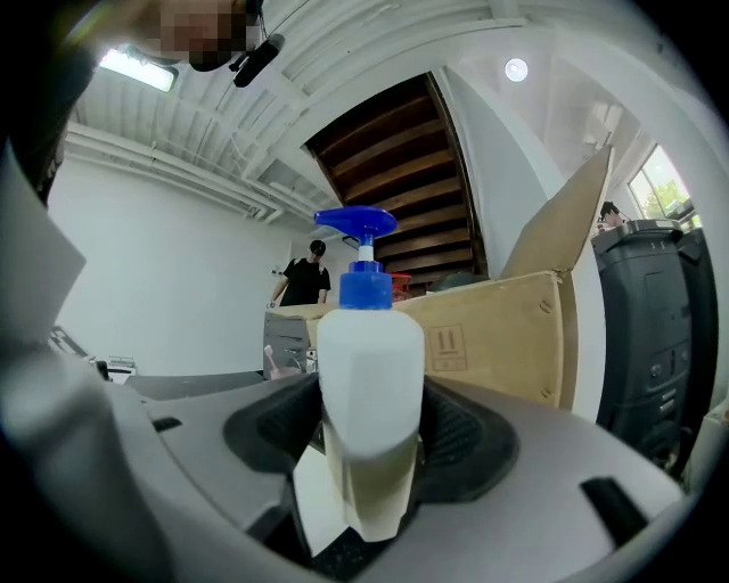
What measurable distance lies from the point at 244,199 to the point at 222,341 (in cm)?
185.0

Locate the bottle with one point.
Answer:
(370, 364)

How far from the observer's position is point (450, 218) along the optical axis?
1625 mm

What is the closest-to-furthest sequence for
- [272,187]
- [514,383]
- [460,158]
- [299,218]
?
1. [514,383]
2. [460,158]
3. [272,187]
4. [299,218]

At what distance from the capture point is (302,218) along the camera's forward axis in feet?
8.70

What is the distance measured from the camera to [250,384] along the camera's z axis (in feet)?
1.67

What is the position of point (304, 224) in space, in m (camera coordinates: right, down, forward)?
(-1.115, -1.177, 2.874)

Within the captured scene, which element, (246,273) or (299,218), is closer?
(246,273)

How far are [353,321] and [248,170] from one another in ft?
7.45

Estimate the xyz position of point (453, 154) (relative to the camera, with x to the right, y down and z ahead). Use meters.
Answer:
(0.756, -1.188, 1.173)

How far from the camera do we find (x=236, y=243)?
2005 millimetres

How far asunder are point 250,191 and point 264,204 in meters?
0.27

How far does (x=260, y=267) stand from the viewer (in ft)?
7.43

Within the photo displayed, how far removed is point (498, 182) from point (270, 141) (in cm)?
186.0

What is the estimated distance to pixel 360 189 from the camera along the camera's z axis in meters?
1.71

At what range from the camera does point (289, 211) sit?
228.3 centimetres

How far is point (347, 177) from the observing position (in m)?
1.64

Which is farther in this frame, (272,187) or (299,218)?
(299,218)
